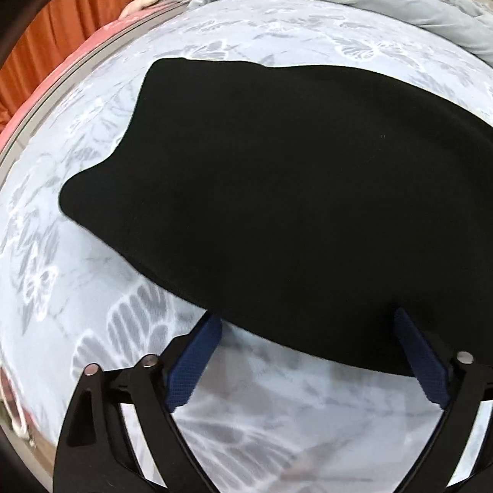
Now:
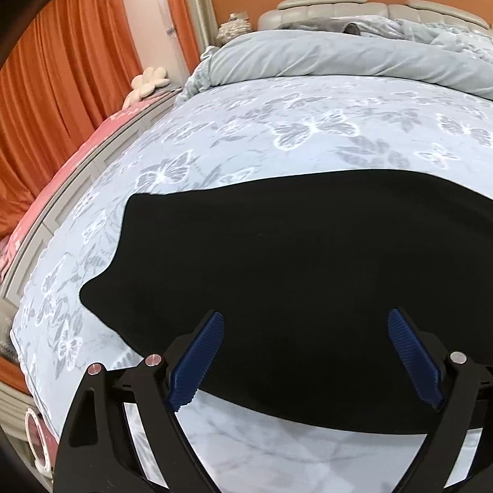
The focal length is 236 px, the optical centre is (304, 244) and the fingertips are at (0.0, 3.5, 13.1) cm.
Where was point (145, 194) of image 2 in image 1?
[176, 62]
